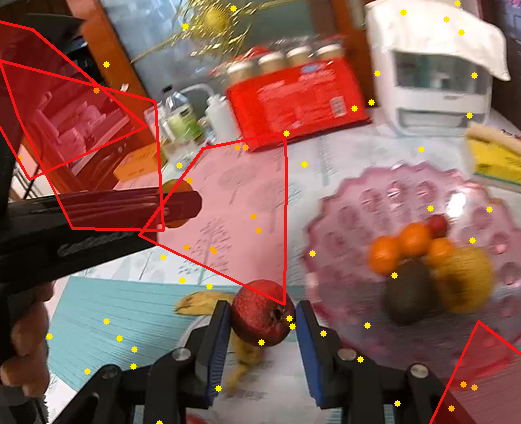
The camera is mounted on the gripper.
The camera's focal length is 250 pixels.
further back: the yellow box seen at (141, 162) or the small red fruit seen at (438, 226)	the yellow box
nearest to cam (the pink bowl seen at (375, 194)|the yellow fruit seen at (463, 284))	the yellow fruit
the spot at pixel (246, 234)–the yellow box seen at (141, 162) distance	45.8 centimeters
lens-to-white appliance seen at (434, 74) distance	33.4 centimeters
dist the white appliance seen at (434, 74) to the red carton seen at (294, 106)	30.6 centimeters
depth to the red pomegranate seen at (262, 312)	10.5 centimeters
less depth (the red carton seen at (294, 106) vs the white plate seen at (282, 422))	the white plate
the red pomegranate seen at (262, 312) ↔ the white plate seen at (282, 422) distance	17.8 centimeters
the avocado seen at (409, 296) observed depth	18.9 centimeters
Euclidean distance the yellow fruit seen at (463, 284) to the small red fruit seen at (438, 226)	9.8 centimeters
